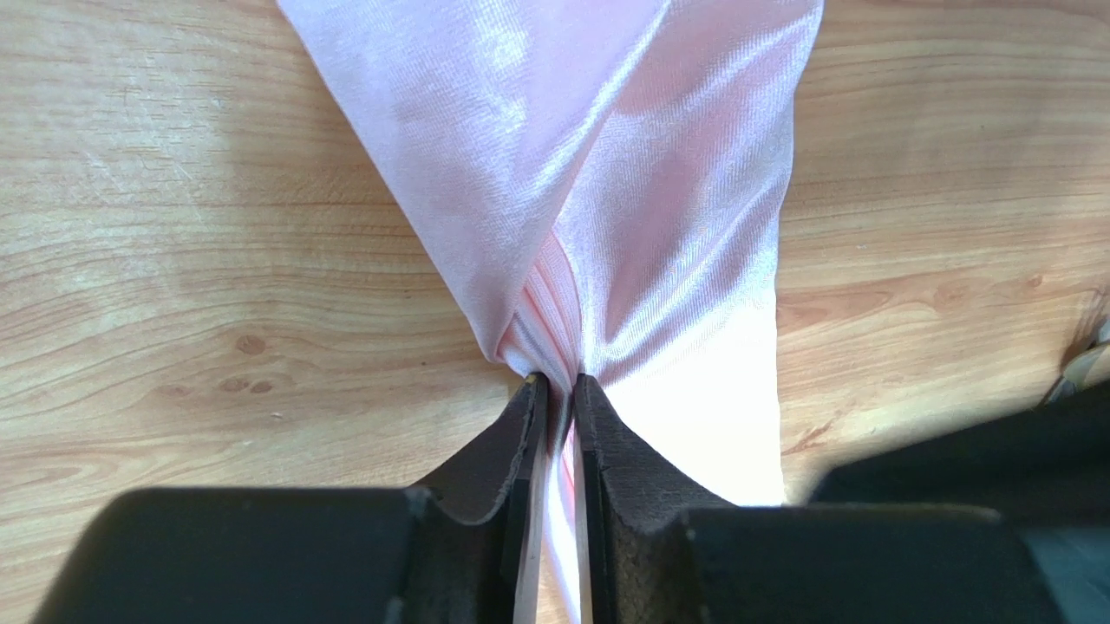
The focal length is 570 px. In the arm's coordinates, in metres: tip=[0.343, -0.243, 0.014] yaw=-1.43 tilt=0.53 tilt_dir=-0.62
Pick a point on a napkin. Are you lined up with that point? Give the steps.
Napkin: at (586, 156)
Spot straight below the gripper: (552, 377)
Error right in the image ≈ 0.007 m
Error up in the image ≈ 0.060 m
Image right, in the arm's axes = (cos(yaw), sin(yaw)) = (cos(-1.43), sin(-1.43)) = (0.140, -0.990)
Image up, in the arm's axes = (-sin(yaw), cos(yaw)) = (0.990, 0.140)
Move = error right · image right + error up · image up = 0.007 · (0.140, -0.990) + 0.060 · (0.990, 0.140) = (0.060, 0.001) m
Target = tip + move = (0.343, -0.243) + (0.060, 0.001) = (0.403, -0.242) m
Distance to move = √(0.060² + 0.001²) = 0.060 m
Lined up (within 0.02 m)? 0.060 ≥ 0.02, so no
